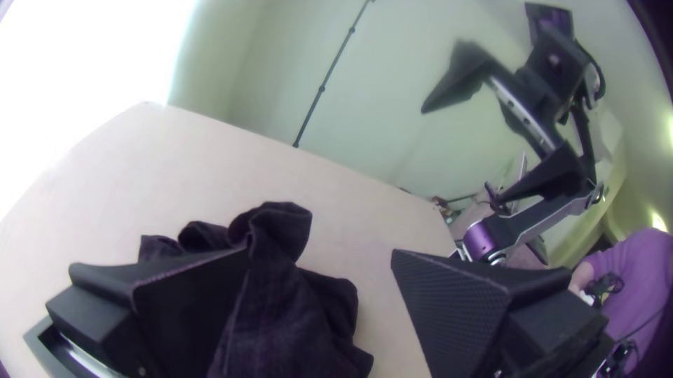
Prompt: Which is closer to the camera if you compare the spot at pixel (400,24) and the spot at pixel (249,112)?
Response: The spot at pixel (400,24).

Prompt: Quick one: depth of the spot at pixel (449,8)? Give it in centimetres.
Response: 107.7 cm.

Prompt: Between the spot at pixel (353,97) and the spot at pixel (249,112), what's the distance? Give it in centimetres.
Response: 74.5 cm.

Prompt: distance camera the spot at pixel (133,250)
Give it in centimetres.
Response: 18.9 cm.

Prompt: Could you work out the distance between the spot at pixel (259,62) and the spot at pixel (133,250)? Give it in centimetres.
Response: 154.3 cm.

Prompt: depth from camera for the spot at pixel (353,97)
Give it in centimetres.
Response: 151.9 cm.

Prompt: Which one is more in the foreground, the spot at pixel (259,62) or the spot at pixel (172,100)?
Response: The spot at pixel (172,100).

